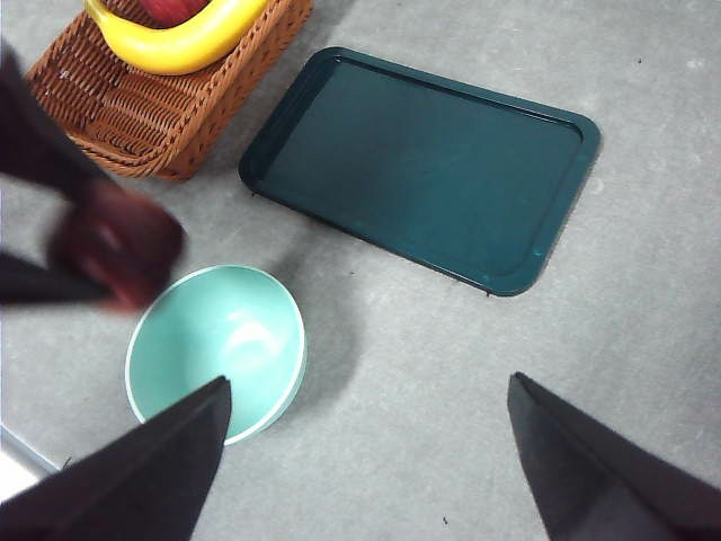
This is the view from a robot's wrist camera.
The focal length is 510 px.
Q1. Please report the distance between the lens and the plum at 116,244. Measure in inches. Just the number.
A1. 8.5

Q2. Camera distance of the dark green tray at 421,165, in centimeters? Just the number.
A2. 41.4

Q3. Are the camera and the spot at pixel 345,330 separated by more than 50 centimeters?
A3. No

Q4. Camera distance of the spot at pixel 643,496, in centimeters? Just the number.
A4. 7.2

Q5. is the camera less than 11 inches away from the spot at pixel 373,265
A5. No

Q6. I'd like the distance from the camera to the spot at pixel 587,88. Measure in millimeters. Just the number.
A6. 417

